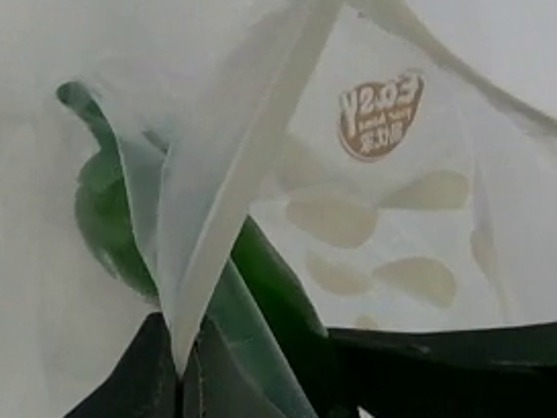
The camera is separated from point (152, 366) by 11 cm.
By my estimate, point (100, 290) is 34 cm from the camera.
The vector from point (247, 343) to point (549, 7) has a length of 41 cm.
In this image, the depth of point (402, 5) is roughly 43 cm.
The z-distance from the camera to point (247, 343) is 17 cm.
